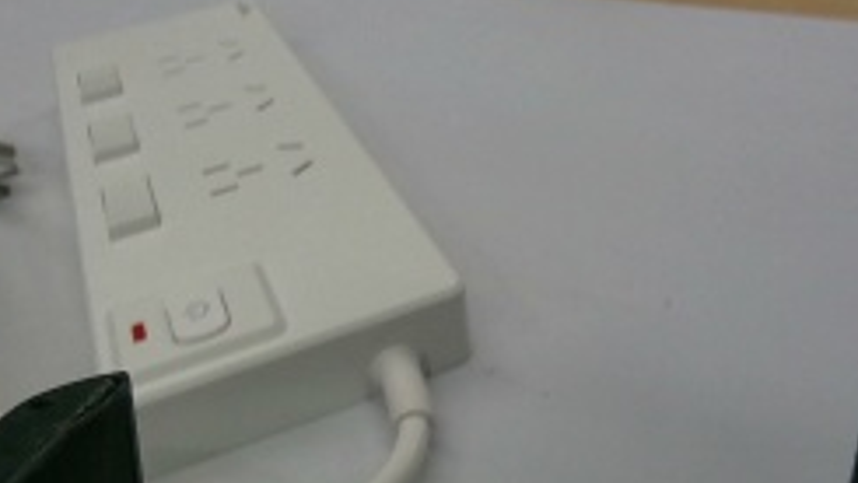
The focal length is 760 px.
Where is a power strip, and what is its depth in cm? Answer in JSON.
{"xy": [267, 267], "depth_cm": 19.0}
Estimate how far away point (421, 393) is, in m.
0.177
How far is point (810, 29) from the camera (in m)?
0.309
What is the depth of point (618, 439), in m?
0.174
